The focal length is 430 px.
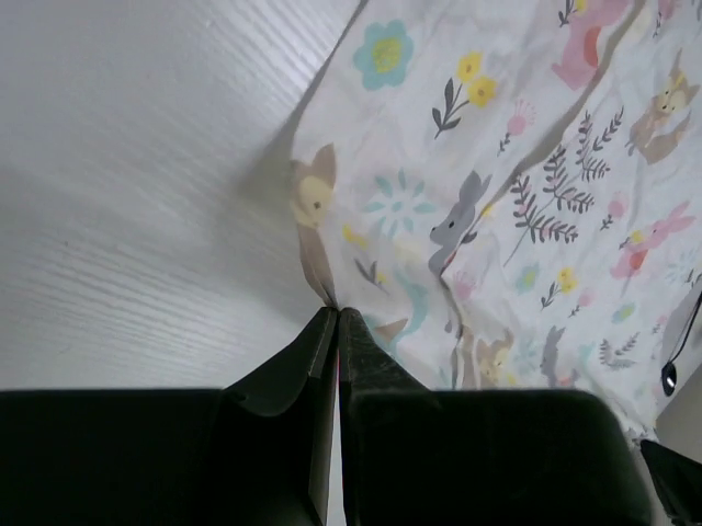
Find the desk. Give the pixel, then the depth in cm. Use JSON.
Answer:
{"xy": [132, 197], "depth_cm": 14.5}

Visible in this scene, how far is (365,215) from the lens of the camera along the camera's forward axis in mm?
196

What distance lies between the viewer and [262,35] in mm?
144

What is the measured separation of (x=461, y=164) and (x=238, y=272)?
0.397ft

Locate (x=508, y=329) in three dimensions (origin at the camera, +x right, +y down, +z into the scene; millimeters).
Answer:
(111, 43, 307)

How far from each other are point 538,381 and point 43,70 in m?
0.377

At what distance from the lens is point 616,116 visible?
269 millimetres

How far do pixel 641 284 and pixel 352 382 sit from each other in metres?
0.420

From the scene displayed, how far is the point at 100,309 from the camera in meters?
0.156

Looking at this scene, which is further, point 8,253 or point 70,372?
point 70,372

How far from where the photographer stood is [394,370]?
89mm

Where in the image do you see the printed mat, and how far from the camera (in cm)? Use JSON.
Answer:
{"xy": [494, 197], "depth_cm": 24.0}

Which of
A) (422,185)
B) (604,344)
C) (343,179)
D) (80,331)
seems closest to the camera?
(80,331)

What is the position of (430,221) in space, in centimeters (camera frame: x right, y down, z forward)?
(3.9, -2.4, 22.0)

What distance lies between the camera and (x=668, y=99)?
0.950 ft

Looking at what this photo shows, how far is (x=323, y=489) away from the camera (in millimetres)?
82

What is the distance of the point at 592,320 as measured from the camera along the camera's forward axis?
37.8 centimetres

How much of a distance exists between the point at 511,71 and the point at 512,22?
0.070ft
